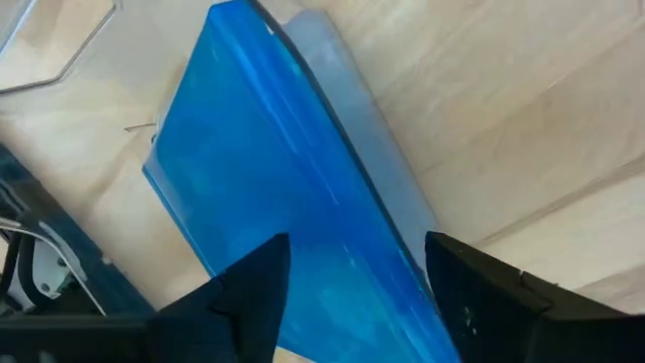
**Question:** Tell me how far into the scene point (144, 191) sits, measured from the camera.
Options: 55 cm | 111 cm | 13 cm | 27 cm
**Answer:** 27 cm

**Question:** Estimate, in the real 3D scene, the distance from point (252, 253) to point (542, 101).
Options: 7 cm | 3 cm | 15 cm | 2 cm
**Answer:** 15 cm

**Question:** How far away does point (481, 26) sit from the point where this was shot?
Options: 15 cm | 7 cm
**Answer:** 15 cm

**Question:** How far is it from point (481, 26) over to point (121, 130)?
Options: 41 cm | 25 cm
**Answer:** 25 cm

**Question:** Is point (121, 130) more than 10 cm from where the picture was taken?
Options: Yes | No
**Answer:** Yes

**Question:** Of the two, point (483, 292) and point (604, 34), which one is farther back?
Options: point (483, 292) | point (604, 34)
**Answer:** point (604, 34)

